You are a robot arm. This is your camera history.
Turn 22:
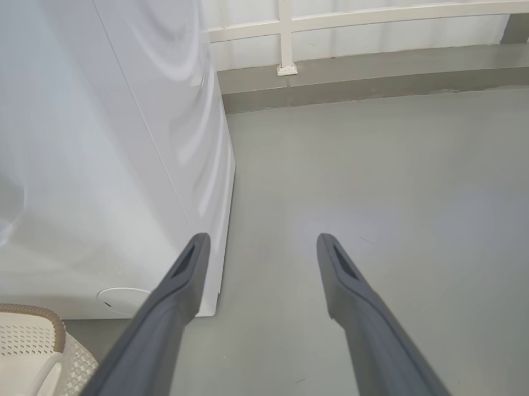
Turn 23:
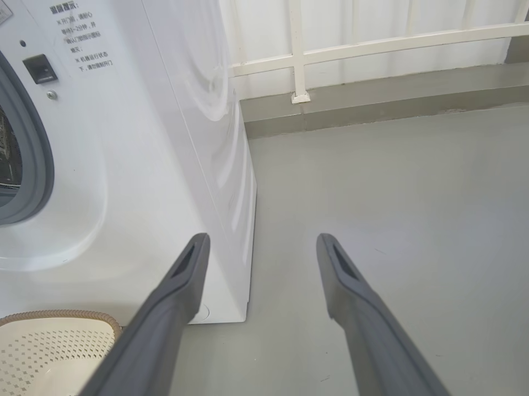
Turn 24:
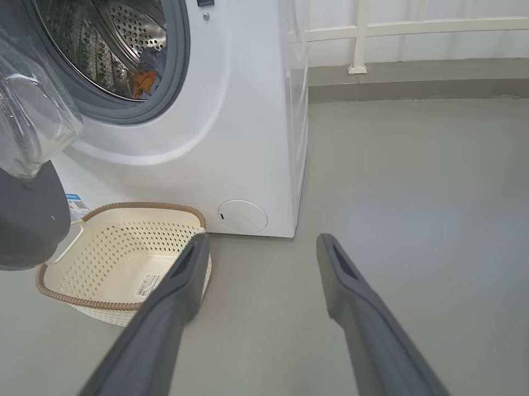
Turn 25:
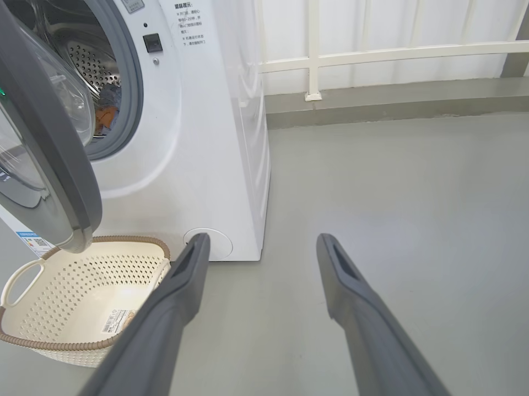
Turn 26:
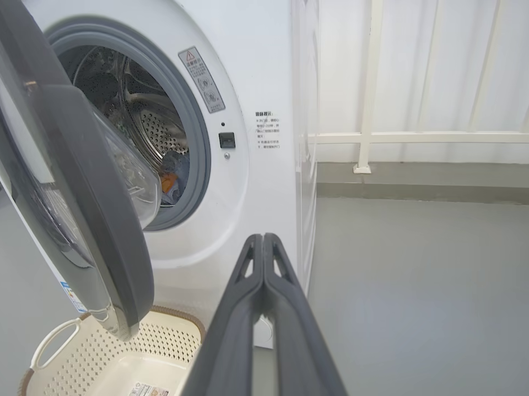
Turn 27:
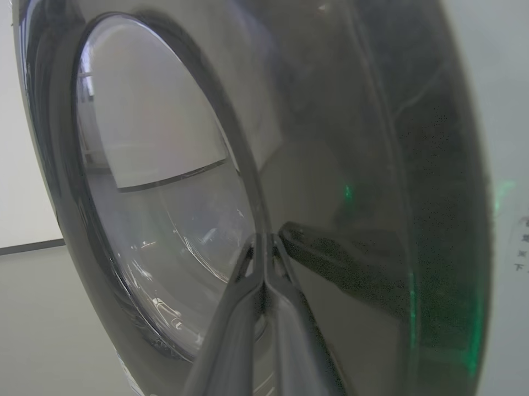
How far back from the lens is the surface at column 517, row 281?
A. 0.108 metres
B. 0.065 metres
A
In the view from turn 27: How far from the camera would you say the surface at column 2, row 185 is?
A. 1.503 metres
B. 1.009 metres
B
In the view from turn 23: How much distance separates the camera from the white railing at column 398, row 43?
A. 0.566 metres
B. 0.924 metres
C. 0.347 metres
B
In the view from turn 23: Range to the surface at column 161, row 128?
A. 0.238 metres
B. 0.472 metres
A
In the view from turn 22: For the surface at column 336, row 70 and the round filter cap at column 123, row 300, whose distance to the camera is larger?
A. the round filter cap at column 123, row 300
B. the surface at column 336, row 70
B
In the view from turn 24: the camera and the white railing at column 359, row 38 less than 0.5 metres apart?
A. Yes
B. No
B
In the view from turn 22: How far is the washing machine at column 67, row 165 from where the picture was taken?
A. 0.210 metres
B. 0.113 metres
A
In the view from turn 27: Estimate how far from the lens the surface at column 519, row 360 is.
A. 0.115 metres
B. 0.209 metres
A
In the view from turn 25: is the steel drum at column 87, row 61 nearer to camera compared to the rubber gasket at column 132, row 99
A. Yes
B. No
B
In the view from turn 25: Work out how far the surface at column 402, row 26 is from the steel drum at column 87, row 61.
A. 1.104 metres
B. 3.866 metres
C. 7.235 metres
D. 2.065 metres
A
